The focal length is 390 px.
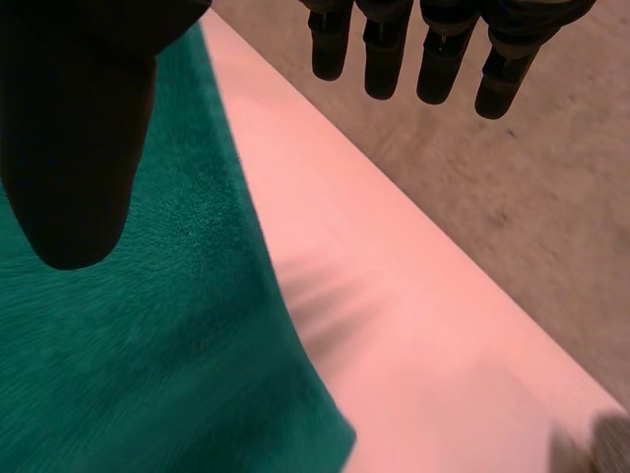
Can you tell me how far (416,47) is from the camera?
0.583 metres
